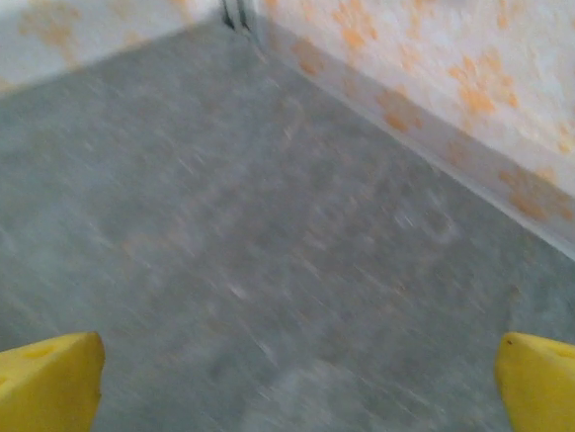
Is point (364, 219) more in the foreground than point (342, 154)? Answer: yes
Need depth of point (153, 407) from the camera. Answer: 19.0 centimeters
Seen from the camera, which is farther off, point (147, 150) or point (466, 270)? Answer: point (147, 150)
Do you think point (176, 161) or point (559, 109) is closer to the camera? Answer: point (559, 109)
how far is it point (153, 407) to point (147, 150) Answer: 19.7 centimeters
